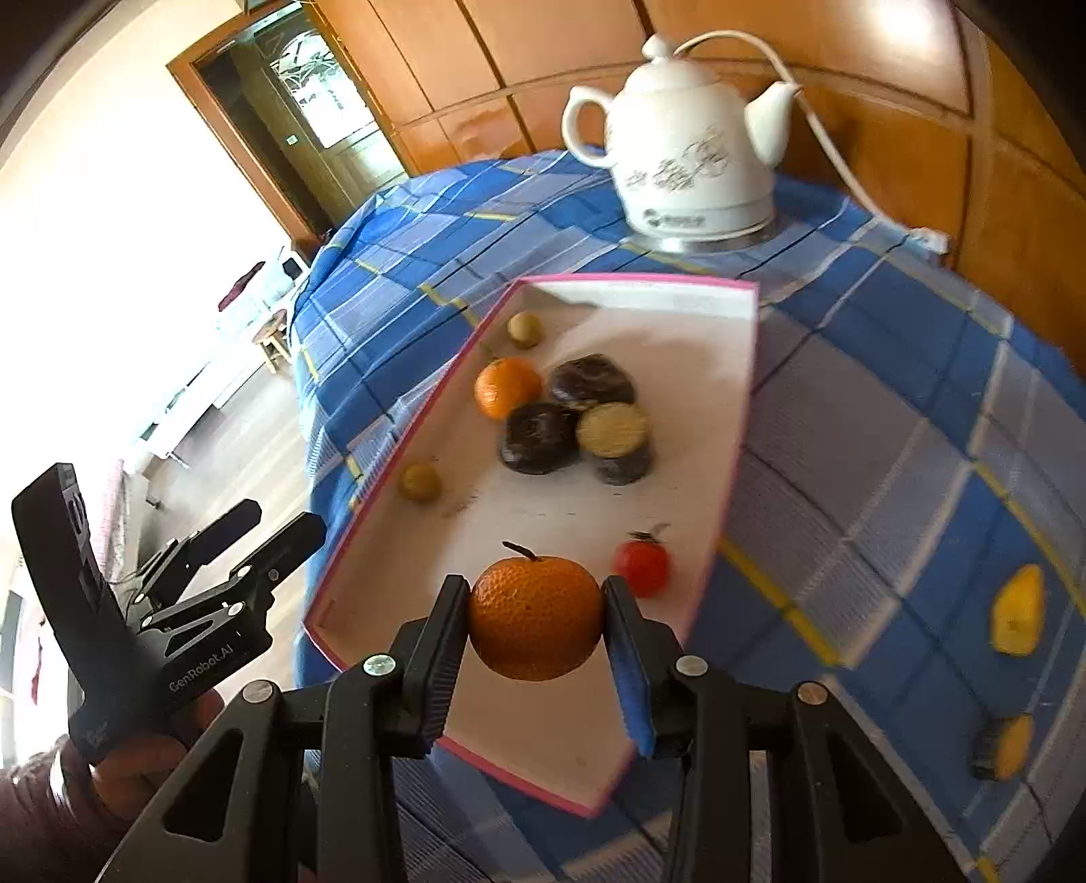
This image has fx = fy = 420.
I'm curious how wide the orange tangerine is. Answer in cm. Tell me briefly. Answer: 3.6 centimeters wide.
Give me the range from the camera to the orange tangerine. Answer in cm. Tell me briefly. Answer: Estimated at 10.2 centimeters.
